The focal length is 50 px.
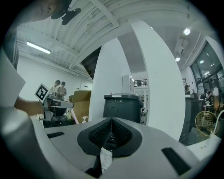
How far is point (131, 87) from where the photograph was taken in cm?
202.2

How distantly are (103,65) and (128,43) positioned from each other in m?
3.229

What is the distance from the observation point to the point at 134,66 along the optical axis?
4750mm

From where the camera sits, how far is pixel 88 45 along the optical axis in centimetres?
113.2

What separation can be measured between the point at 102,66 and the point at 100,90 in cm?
49.2

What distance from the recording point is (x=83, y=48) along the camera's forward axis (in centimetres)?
139.5

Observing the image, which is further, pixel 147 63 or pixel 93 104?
pixel 93 104

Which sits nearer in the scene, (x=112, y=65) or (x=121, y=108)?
(x=121, y=108)

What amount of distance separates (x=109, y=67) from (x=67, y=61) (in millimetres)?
2319

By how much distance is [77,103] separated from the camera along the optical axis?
0.809 metres

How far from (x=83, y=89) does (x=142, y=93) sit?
5.249 meters

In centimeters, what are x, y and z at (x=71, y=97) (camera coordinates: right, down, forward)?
(-92.6, 15.8, 101.5)

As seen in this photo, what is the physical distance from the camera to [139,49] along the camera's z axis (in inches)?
117.18

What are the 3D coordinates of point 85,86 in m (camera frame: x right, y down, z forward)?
(-1.878, -0.268, 3.432)

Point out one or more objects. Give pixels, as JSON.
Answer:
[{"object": "toothbrush", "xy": [74, 115]}]

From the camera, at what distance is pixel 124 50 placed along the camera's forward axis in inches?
129.93

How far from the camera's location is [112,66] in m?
1.349

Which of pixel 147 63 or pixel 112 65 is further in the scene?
pixel 112 65
